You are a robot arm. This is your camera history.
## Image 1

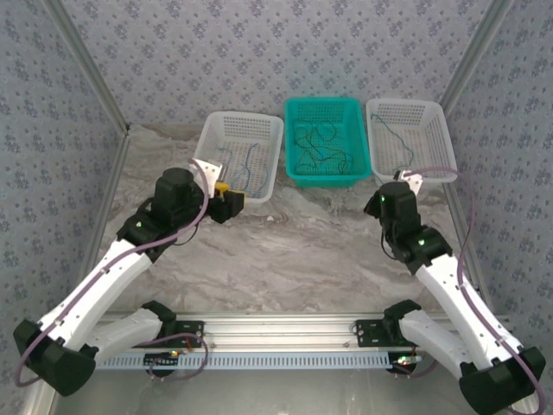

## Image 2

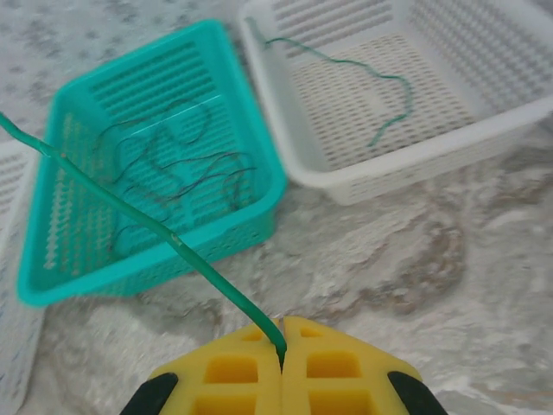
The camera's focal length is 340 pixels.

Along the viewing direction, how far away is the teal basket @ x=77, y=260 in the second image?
358 mm
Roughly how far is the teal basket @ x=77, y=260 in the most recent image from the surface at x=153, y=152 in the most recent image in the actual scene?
205 mm
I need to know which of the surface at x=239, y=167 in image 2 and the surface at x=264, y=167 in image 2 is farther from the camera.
the surface at x=239, y=167 in image 2
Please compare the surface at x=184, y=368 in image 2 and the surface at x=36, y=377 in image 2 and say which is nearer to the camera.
the surface at x=184, y=368 in image 2
